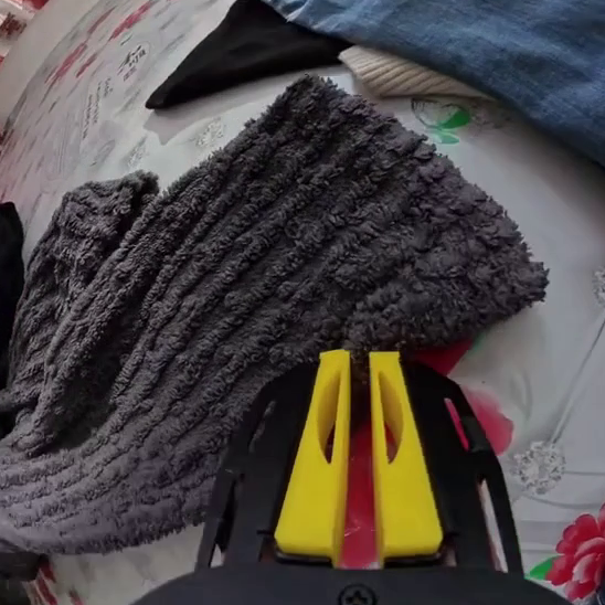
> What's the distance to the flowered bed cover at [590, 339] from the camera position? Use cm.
13.9
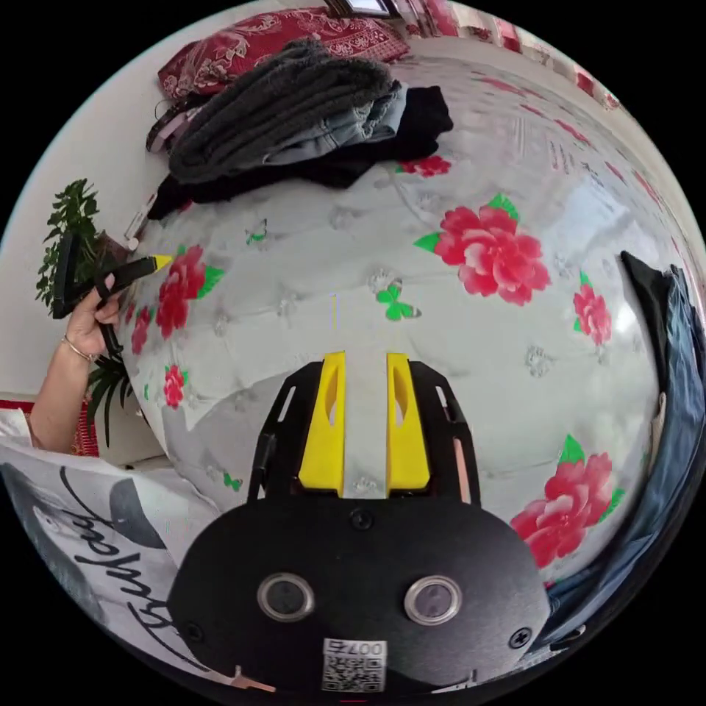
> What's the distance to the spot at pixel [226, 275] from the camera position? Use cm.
32.0
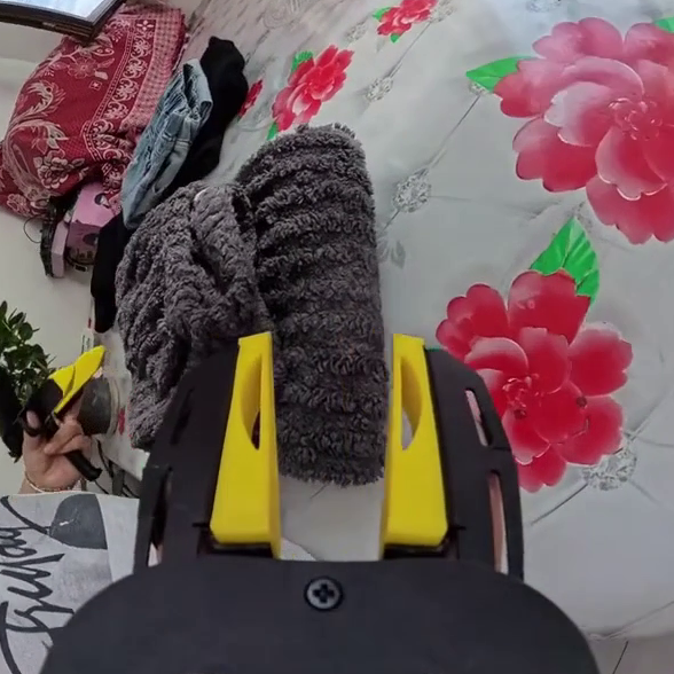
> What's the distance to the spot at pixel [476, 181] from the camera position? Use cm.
23.0
